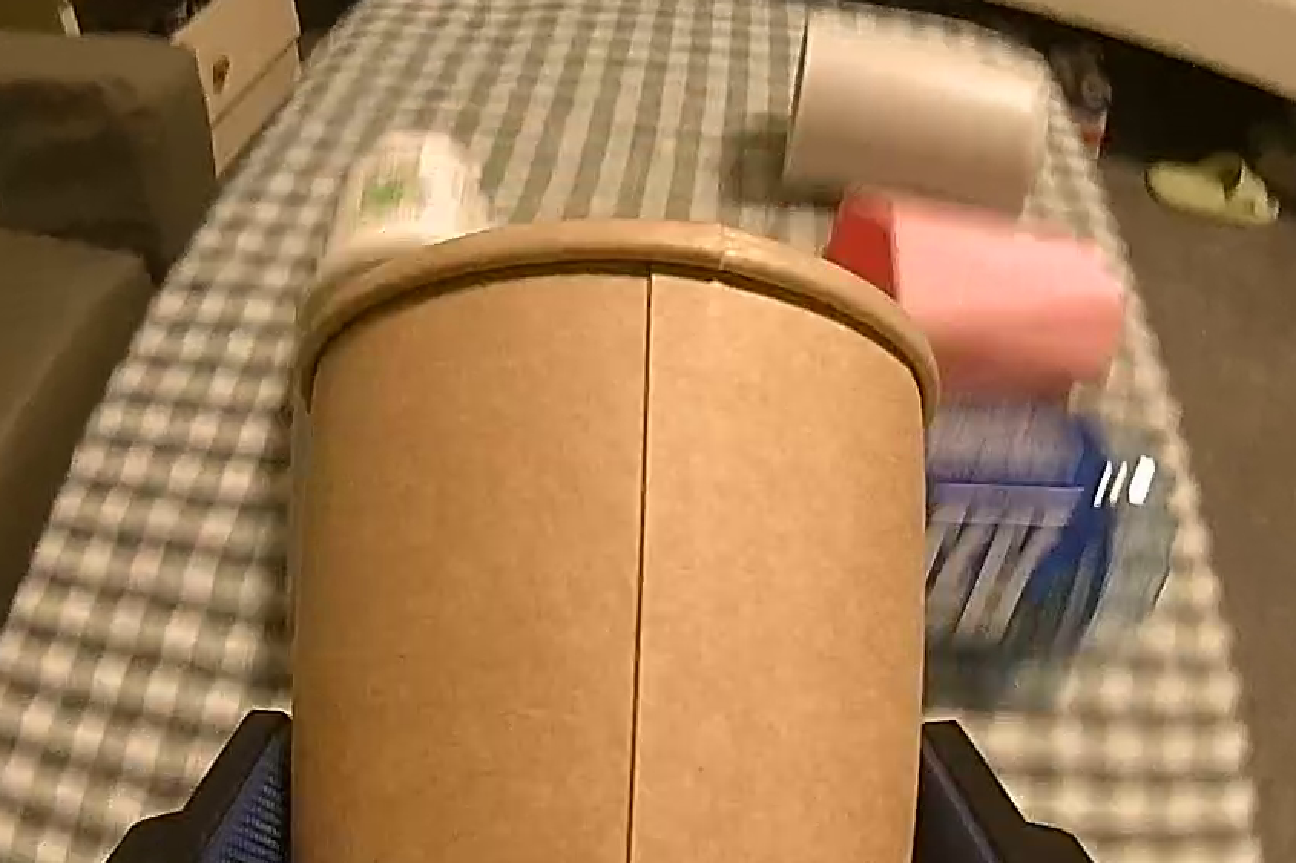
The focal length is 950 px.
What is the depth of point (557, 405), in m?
0.089
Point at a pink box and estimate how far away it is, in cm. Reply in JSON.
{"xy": [1019, 308], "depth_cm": 27.6}
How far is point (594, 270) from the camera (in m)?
0.091
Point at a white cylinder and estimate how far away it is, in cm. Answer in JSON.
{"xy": [891, 109], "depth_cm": 33.2}
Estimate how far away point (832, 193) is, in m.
0.371
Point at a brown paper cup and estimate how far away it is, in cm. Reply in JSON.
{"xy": [609, 635], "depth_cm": 8.4}
